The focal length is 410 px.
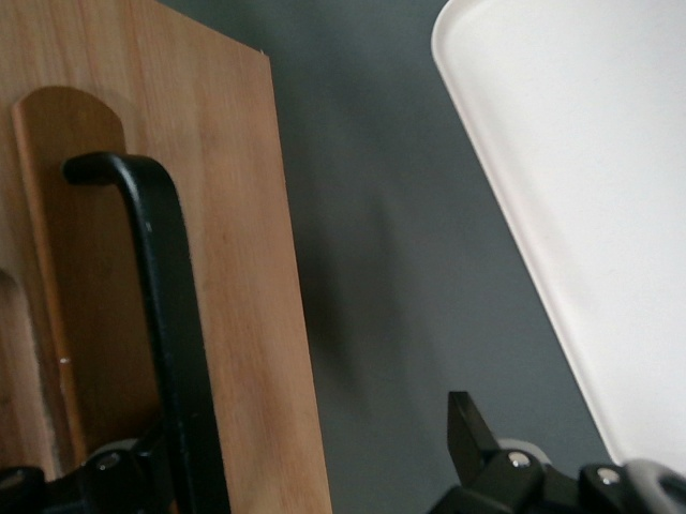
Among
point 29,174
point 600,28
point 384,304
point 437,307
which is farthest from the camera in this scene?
point 384,304

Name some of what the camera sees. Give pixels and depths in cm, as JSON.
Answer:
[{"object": "handle", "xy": [161, 321], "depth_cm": 9.9}]

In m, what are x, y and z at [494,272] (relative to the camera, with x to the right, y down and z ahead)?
(0.118, 0.012, 0.332)

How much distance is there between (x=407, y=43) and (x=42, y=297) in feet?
1.075

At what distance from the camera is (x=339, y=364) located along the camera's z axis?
41.3cm

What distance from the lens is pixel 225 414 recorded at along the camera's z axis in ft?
0.524

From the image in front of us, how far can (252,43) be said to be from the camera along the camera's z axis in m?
0.416

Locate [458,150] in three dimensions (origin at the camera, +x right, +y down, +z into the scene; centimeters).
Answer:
(8.9, -8.7, 33.4)

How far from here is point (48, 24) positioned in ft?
0.414

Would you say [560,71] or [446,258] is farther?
[446,258]

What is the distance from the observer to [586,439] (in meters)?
0.313

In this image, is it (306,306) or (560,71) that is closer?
(560,71)

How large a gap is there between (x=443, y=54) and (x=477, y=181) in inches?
4.19

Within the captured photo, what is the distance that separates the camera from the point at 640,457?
296mm

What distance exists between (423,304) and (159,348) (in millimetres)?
287

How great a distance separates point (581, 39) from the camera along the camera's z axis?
0.286m

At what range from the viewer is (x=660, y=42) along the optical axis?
266 mm

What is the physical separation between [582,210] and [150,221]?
0.967ft
